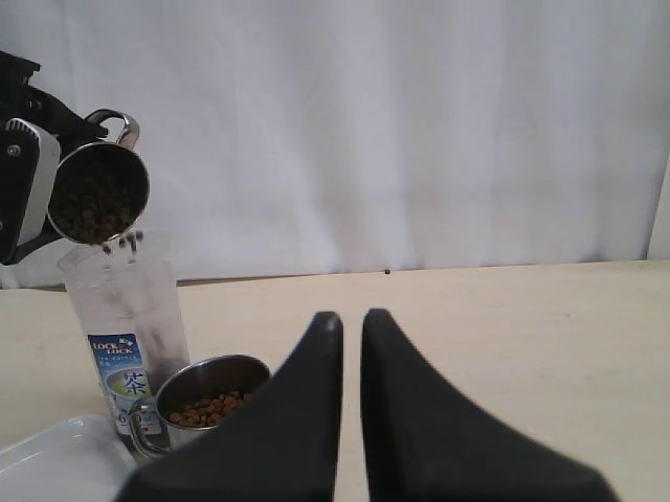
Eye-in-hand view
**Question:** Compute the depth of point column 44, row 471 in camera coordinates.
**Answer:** 42.2 cm

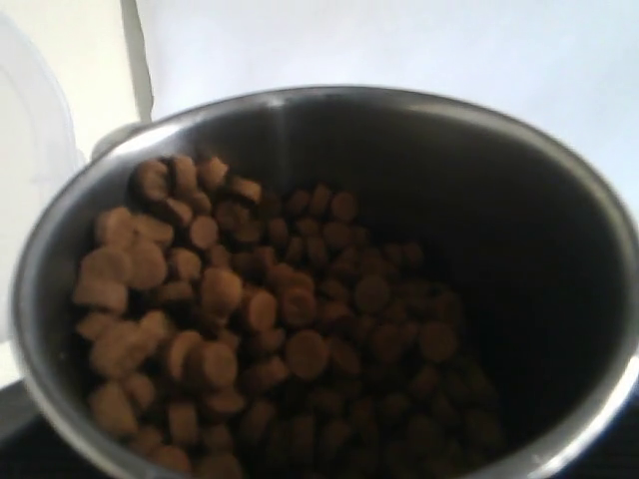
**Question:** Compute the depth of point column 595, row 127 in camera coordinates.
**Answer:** 29.8 cm

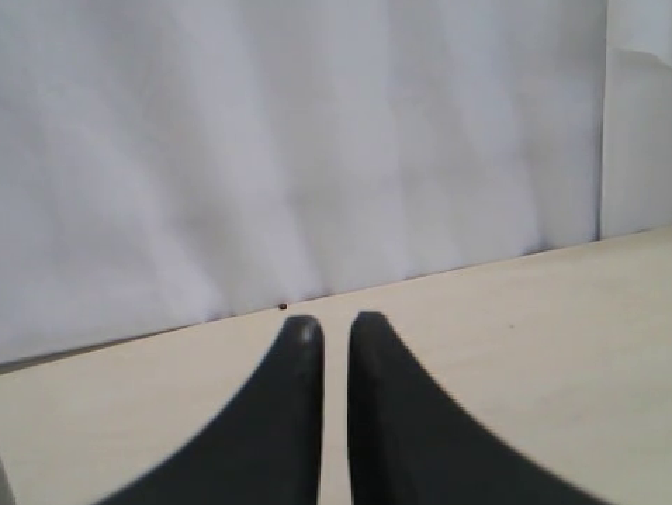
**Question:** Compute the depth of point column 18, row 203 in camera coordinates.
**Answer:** 64.1 cm

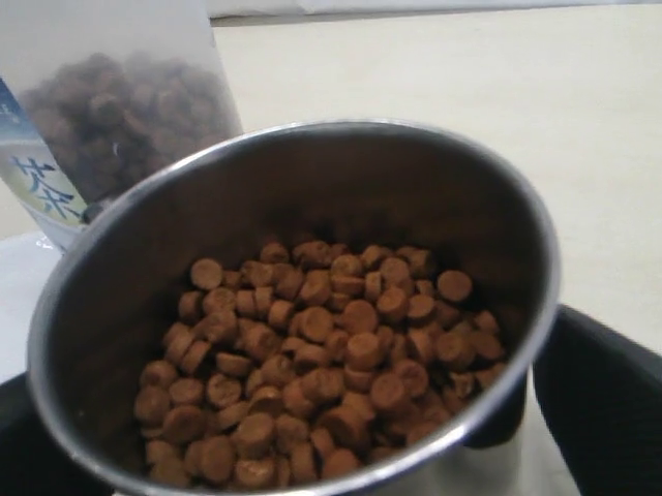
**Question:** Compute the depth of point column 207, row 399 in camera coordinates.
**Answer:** 10.1 cm

